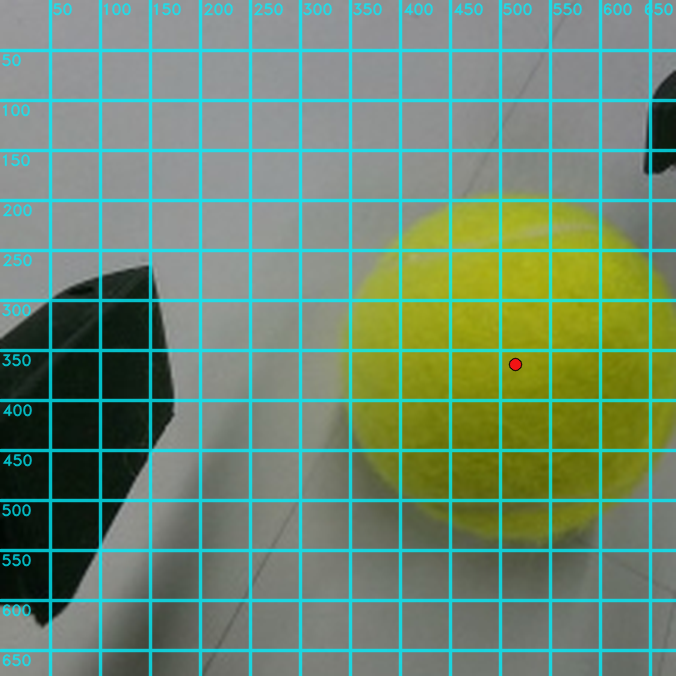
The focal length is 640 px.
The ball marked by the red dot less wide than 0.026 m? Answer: no
